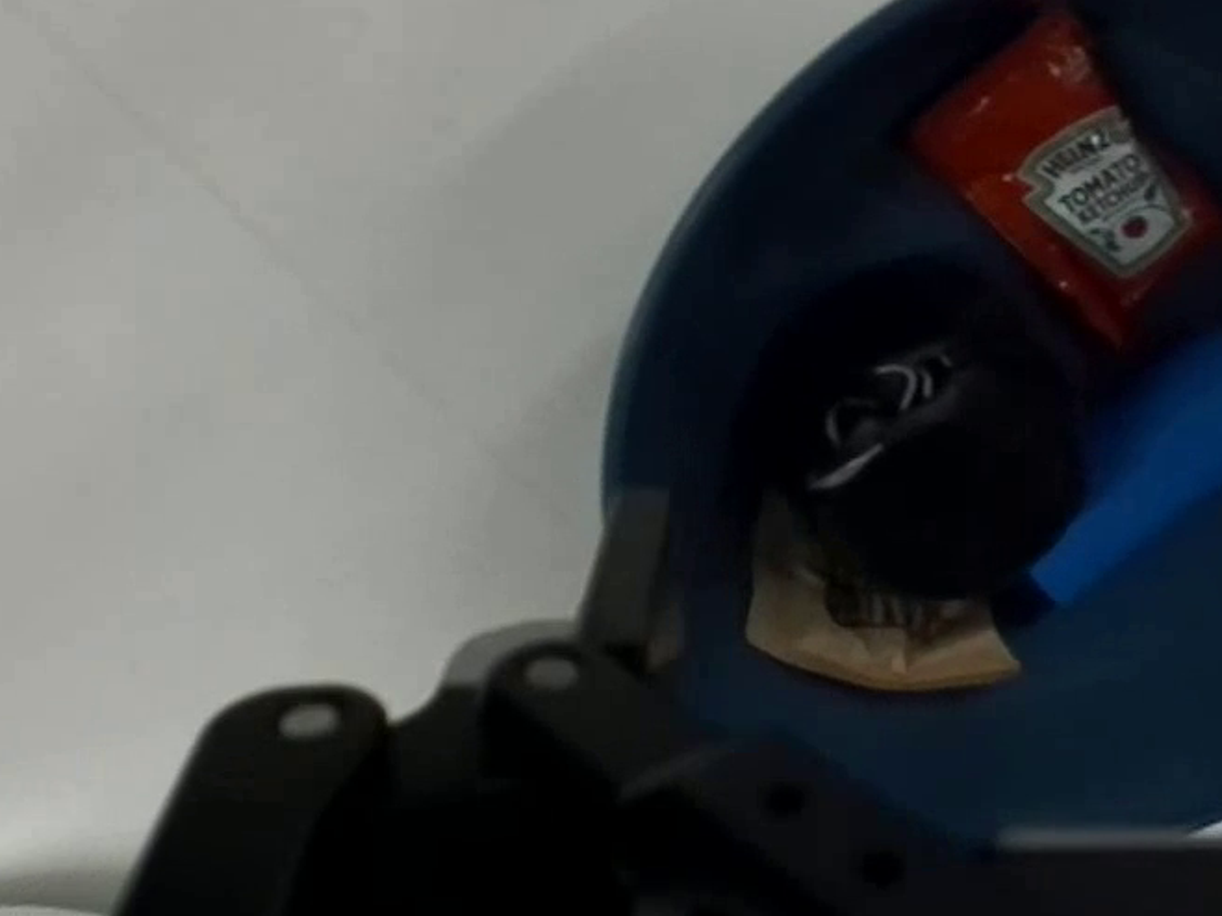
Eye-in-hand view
Q: What's the range from the camera to the red ketchup packet at (1022, 138)? Round it.
A: Approx. 25 cm
Q: How wide is the red ketchup packet at (1022, 138), for grasping purposes? Round it.
A: Approx. 3 cm
Q: If you measured straight from the brown packet at (891, 642) to the red ketchup packet at (1022, 138) with a ruler, what would you get? Round it.
A: Approx. 10 cm
